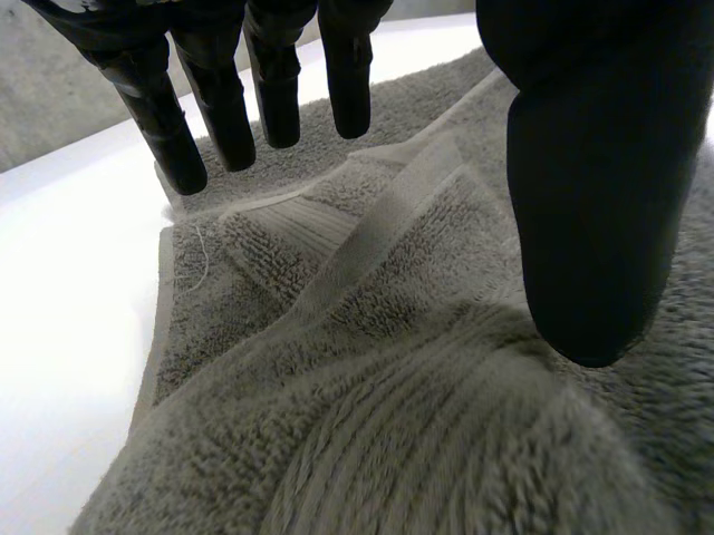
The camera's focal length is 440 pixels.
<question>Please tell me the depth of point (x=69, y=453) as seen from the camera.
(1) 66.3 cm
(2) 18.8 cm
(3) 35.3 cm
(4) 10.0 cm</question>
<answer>(2)</answer>
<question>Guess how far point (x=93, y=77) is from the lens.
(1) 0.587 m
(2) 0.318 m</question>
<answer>(1)</answer>
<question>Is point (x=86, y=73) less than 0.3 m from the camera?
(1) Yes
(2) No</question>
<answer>(2)</answer>
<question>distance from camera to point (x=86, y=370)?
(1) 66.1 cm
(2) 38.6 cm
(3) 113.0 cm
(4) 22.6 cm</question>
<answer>(4)</answer>
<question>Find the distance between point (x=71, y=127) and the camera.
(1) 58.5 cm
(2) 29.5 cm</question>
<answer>(1)</answer>
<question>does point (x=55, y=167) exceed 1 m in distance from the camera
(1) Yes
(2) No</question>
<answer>(2)</answer>
